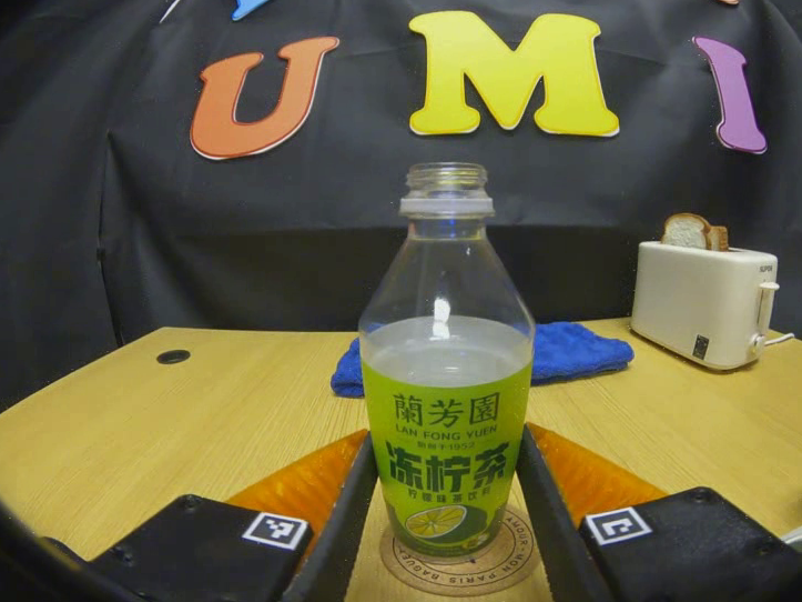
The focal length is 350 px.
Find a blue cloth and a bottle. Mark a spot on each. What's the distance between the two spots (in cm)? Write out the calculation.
Blue cloth: pixel (559, 355), depth ~ 35.6 cm
Bottle: pixel (446, 369), depth ~ 9.7 cm
Offset in the image plane ~ 13.4 cm
Depth offset = 35.6 - 9.7 = 25.9 cm
Total distance = sqrt(offset in the image plane**2 + depth offset**2) = sqrt(13.4**2 + 25.9**2) = 29.2 cm
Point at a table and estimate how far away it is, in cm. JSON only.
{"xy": [176, 424], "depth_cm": 23.9}
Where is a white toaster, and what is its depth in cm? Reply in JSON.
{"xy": [703, 302], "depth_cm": 33.5}
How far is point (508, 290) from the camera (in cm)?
11.3
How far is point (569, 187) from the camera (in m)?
0.507
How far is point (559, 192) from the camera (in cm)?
50.7
